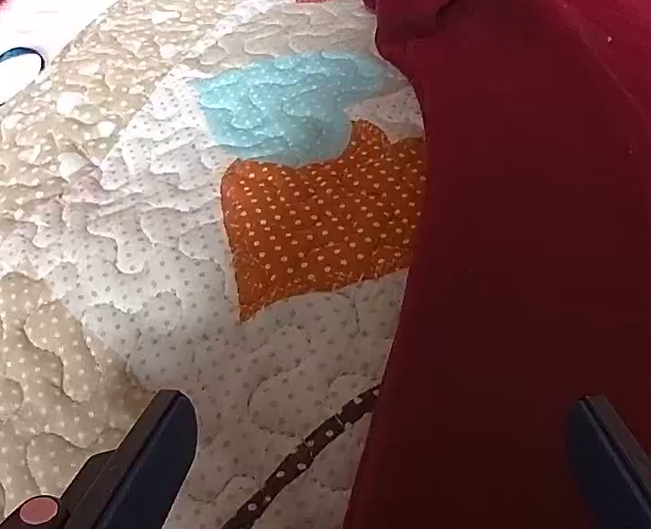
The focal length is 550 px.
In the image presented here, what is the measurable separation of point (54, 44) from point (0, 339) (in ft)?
0.853

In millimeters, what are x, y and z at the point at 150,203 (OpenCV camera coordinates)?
(-68, -23, 207)

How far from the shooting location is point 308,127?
23.3 cm

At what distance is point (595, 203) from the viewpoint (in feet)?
0.570

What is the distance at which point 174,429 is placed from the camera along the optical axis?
0.107m

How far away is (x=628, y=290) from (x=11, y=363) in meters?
0.202

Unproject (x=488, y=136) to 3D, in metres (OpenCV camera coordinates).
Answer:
(0.061, -0.048, 0.198)

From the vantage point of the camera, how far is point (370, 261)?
17.9 centimetres

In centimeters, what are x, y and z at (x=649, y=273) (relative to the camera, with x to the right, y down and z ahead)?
(10.3, 0.3, 15.4)

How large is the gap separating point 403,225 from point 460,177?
0.026m

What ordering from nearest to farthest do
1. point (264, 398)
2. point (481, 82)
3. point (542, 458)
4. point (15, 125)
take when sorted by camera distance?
point (542, 458) → point (264, 398) → point (481, 82) → point (15, 125)

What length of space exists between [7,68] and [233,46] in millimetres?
176

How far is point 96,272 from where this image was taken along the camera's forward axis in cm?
18.4

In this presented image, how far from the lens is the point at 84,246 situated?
192mm

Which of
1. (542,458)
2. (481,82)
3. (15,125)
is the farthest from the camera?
(15,125)

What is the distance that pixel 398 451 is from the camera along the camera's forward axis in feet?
0.442

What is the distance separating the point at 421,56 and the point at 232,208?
113 mm

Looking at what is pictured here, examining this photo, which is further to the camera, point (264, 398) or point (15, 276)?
point (15, 276)

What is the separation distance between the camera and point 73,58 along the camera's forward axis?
11.40 inches

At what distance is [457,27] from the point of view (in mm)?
245

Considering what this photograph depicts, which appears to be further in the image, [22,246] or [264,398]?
[22,246]

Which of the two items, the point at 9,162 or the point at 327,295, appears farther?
the point at 9,162
